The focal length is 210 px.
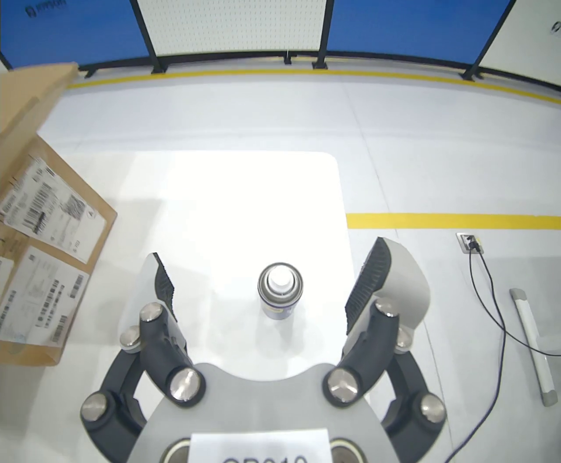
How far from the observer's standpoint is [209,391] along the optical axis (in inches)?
2.23

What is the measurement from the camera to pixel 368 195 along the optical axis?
1127 millimetres

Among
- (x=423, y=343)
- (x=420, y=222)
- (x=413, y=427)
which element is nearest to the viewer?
(x=413, y=427)

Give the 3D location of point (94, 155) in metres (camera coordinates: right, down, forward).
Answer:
(-0.365, -0.159, 0.422)

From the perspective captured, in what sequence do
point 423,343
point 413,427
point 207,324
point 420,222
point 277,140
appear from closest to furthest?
point 413,427 < point 207,324 < point 423,343 < point 420,222 < point 277,140

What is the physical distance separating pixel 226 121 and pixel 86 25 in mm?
1517

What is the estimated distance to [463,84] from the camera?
1.798 metres

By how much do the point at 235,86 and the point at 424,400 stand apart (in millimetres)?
2117

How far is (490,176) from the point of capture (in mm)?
1204

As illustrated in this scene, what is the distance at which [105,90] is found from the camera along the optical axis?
173.0cm

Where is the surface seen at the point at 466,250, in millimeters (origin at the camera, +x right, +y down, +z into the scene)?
(931, 86, 954)

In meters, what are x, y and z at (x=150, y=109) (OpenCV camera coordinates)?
(-0.921, -0.926, 1.557)

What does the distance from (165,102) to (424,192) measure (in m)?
1.910

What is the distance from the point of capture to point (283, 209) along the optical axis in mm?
351

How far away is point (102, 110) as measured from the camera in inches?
62.10

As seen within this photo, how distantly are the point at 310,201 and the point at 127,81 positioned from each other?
2360mm

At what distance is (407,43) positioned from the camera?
1706mm

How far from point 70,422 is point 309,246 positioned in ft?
1.188

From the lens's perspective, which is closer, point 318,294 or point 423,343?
point 318,294

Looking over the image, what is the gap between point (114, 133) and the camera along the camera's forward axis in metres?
1.420

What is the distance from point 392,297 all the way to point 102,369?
1.103 feet

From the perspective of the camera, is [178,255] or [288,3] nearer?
[178,255]
